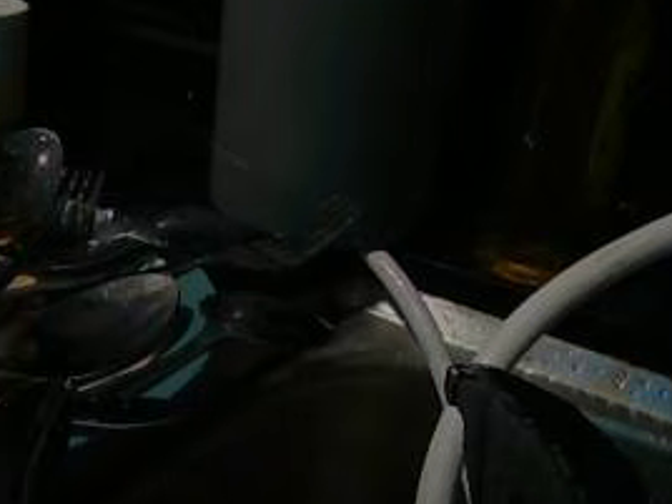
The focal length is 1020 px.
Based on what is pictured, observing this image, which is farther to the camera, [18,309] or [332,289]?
[332,289]

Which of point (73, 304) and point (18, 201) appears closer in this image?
point (73, 304)

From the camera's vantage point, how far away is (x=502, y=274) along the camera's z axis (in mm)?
498

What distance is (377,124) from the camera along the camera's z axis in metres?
0.464

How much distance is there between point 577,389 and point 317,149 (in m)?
0.156

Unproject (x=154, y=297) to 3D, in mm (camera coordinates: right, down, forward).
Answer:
(-65, 16, 359)

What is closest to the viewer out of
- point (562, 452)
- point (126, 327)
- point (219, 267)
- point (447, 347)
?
point (562, 452)

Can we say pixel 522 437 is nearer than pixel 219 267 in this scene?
Yes

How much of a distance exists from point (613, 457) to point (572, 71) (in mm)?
376

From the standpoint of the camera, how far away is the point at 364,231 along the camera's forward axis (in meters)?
0.489

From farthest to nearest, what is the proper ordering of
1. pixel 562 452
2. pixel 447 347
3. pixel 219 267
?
pixel 447 347, pixel 219 267, pixel 562 452

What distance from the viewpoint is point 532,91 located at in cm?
46.0

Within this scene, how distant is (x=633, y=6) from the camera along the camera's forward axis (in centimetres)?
43.6

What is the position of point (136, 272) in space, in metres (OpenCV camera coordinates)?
(-0.075, 0.008, 0.375)

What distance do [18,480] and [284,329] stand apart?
29.0 centimetres

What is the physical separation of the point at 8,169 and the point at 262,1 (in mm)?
134

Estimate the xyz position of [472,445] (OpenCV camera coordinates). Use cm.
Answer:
(1.4, 2.0, 10.5)

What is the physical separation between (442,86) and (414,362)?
0.126 metres

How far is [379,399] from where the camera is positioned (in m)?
0.459

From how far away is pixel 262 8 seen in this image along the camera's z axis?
45.2 cm

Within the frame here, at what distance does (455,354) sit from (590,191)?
0.309 feet

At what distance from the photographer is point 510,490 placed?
0.316 feet

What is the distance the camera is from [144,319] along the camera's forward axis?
34.5 cm
